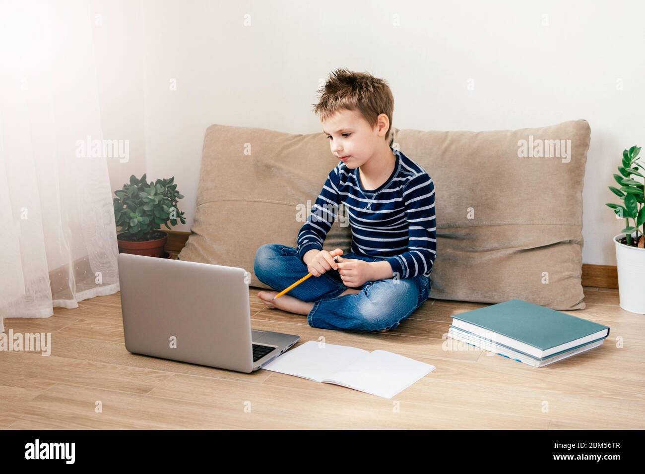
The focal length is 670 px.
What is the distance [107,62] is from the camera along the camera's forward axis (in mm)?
2213

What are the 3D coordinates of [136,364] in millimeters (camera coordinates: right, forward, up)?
(-428, 1543, -293)

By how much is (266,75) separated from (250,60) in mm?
78

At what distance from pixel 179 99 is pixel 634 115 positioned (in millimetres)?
1477

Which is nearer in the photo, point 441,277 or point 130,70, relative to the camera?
point 441,277

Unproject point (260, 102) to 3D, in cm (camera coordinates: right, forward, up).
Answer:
(-21, 228, 46)

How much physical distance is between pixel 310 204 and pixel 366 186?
0.29 meters

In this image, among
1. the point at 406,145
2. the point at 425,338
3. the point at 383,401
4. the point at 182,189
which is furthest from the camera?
the point at 182,189

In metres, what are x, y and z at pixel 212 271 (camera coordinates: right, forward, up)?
(-0.23, 1.39, -0.07)

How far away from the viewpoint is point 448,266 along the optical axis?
76.9 inches

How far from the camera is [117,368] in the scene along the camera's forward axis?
153 cm

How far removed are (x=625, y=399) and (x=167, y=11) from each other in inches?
73.6

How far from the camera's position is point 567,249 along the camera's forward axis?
188 cm

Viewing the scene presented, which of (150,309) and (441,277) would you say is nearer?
(150,309)

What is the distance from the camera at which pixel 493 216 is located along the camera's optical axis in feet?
6.29

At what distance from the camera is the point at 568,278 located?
1.86 meters

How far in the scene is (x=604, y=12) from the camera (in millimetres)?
1884

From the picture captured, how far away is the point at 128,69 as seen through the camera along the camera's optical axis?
2.32 metres

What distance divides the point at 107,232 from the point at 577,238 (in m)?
1.38

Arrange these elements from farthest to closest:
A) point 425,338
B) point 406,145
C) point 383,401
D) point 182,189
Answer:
point 182,189, point 406,145, point 425,338, point 383,401

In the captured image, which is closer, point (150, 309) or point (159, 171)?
point (150, 309)

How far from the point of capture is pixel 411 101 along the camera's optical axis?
2.10m
